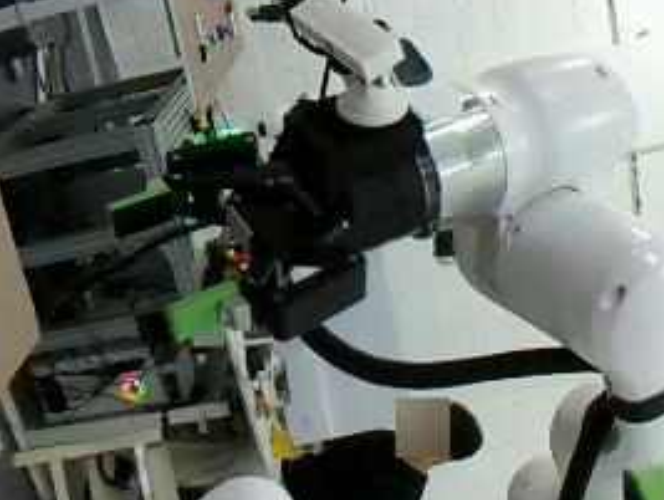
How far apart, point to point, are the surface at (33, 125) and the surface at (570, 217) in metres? About 2.54m
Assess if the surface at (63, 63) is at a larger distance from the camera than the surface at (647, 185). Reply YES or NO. NO
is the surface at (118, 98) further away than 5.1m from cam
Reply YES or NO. NO
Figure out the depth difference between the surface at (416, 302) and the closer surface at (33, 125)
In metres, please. About 1.35m
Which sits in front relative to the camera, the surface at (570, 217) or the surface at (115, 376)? The surface at (570, 217)
